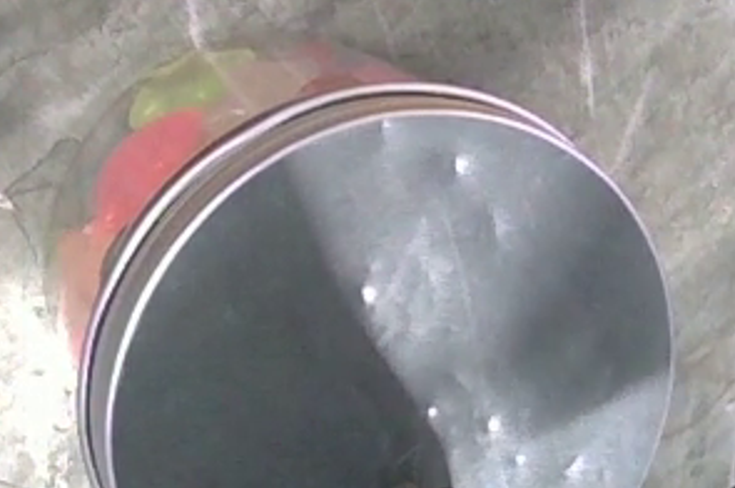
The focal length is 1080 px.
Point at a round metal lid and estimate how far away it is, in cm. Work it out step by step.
Pixel: (384, 352)
Edges: (77, 396), (669, 312)
Apparent size = sqrt((669 - 77)**2 + (396 - 312)**2) = 598 px
True size ~ 8.1 cm
Distance = focal length * true size / apparent size = 1080 * 8.1 / 598 = 14.6 cm
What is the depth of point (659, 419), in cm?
16.3
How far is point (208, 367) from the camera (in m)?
0.130
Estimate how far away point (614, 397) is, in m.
0.158
